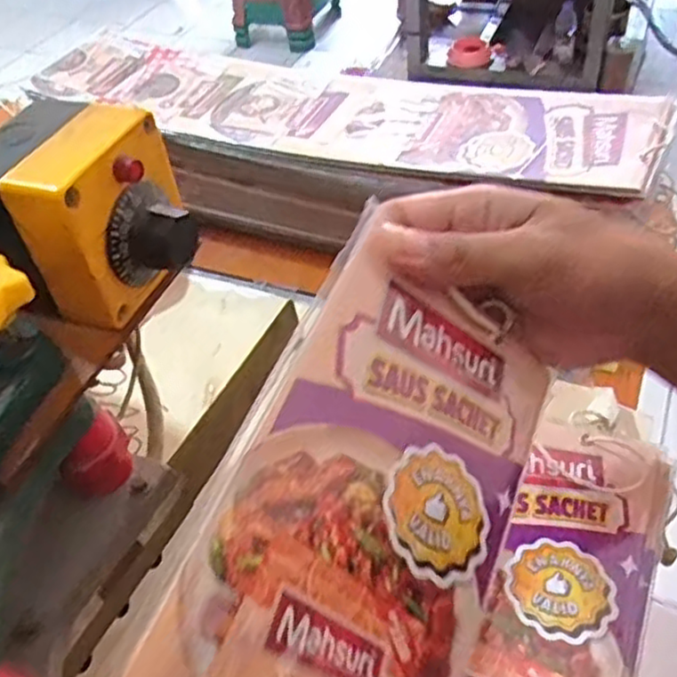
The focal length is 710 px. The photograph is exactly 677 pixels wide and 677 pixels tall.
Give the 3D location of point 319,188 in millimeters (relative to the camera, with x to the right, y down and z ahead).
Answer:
(-16, -126, 591)

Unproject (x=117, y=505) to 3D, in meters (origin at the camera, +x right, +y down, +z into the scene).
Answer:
(-0.109, 0.083, 0.348)

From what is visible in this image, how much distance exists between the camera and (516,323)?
34.2 centimetres

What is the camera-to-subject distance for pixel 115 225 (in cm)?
30.2

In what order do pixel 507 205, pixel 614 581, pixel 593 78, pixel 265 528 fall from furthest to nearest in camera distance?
pixel 593 78, pixel 614 581, pixel 507 205, pixel 265 528

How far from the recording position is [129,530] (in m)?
0.344

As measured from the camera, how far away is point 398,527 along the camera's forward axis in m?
0.276

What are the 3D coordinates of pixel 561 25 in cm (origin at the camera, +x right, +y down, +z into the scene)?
(81.0, -113.6, 256.5)

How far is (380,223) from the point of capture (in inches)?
12.05

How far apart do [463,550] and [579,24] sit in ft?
8.673

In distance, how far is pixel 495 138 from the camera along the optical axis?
0.520 m

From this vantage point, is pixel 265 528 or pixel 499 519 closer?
pixel 265 528

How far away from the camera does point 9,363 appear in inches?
11.57

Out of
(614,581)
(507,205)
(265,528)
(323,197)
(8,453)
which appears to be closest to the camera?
(265,528)

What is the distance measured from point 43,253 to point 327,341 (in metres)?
0.130

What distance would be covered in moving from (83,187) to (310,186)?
329mm

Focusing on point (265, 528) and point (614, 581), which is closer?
point (265, 528)

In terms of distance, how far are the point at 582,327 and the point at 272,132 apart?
1.161 feet

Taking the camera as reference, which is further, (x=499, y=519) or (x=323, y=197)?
(x=323, y=197)

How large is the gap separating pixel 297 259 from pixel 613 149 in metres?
0.282

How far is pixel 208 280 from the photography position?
630 mm

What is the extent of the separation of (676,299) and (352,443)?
0.168 m

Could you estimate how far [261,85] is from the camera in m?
0.650
